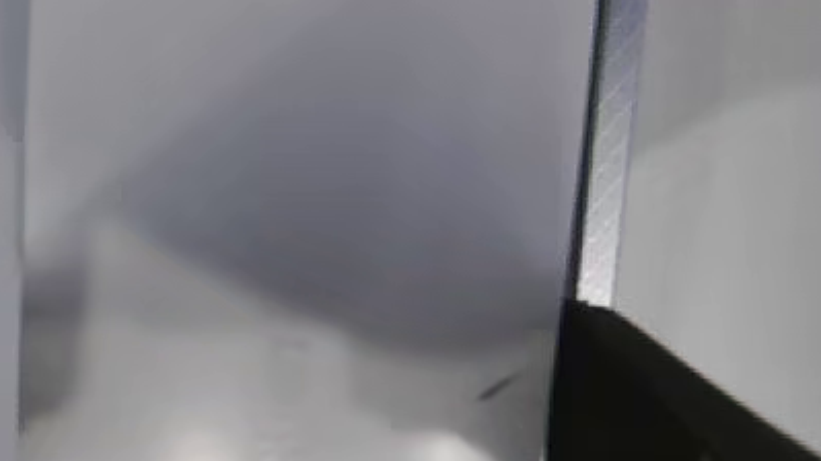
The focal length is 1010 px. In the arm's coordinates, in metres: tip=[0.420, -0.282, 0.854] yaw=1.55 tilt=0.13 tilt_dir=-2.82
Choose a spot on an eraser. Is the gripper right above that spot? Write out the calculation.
Eraser: at (301, 239)
Spot straight below the gripper: (254, 371)
Offset right in the picture ≈ 0.006 m
Offset up in the picture ≈ 0.018 m
Picture right, in the arm's axes = (cos(yaw), sin(yaw)) = (cos(1.55), sin(1.55)) = (0.021, 1.000)
Picture up, in the arm's axes = (-sin(yaw), cos(yaw)) = (-1.000, 0.021)
Move = offset right × picture right + offset up × picture up = 0.006 × (0.021, 1.000) + 0.018 × (-1.000, 0.021) = (-0.018, 0.006) m
Goal = tip + move = (0.420, -0.282) + (-0.018, 0.006) = (0.402, -0.276) m
Length of the move = √((-0.018)² + 0.006²) = 0.019 m
Lined up (within 0.02 m)? 0.019 < 0.02, so yes
